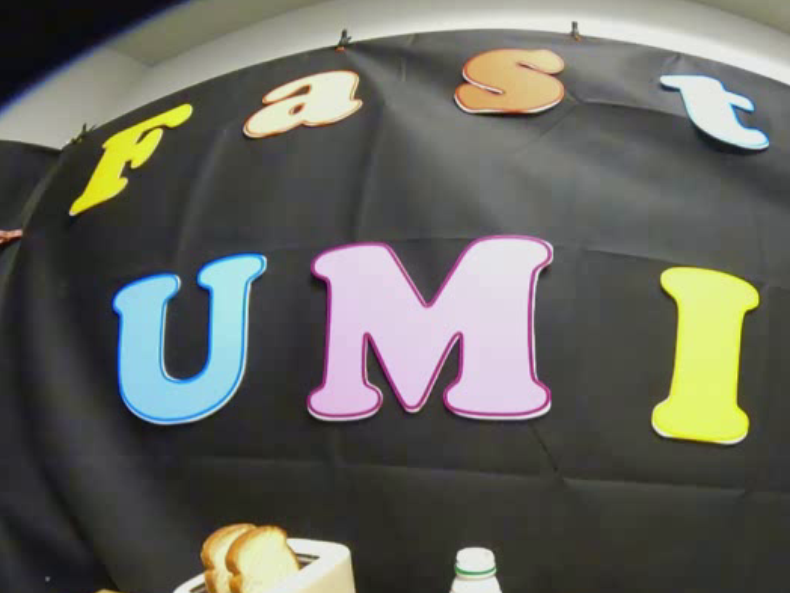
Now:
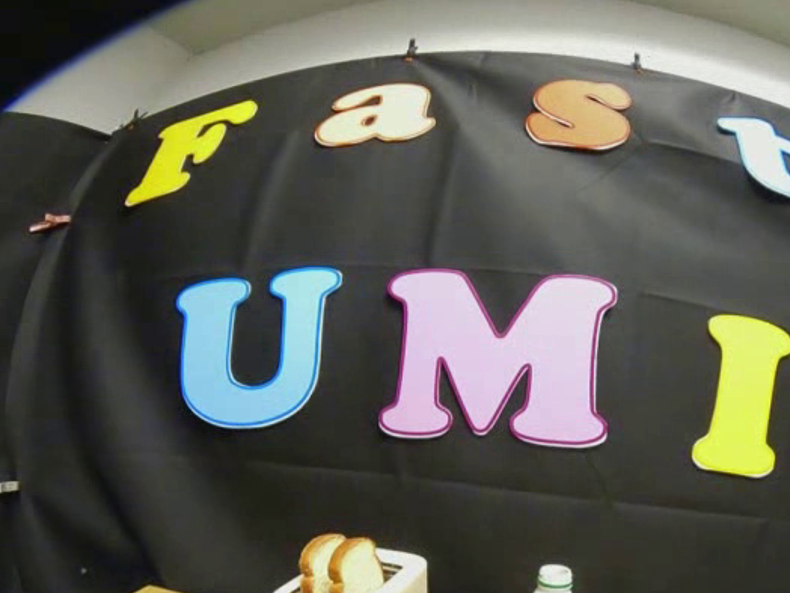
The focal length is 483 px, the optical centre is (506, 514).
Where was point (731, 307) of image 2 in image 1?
[686, 259]
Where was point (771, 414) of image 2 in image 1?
[740, 373]
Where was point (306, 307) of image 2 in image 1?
[232, 295]
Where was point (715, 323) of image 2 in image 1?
[668, 277]
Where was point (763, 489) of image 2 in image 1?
[738, 457]
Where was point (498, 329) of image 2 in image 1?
[425, 299]
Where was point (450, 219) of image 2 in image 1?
[374, 193]
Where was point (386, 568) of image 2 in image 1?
[301, 558]
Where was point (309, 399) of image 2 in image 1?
[239, 388]
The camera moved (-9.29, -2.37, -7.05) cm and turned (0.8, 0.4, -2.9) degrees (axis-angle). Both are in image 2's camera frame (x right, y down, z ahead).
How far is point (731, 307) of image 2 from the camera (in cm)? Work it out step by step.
Same point in image 1: (686, 259)
Lens distortion: too large to triangulate
Depth: about 72.7 cm
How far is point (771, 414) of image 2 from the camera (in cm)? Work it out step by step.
Same point in image 1: (740, 373)
Lens distortion: too large to triangulate
Depth: about 76.8 cm
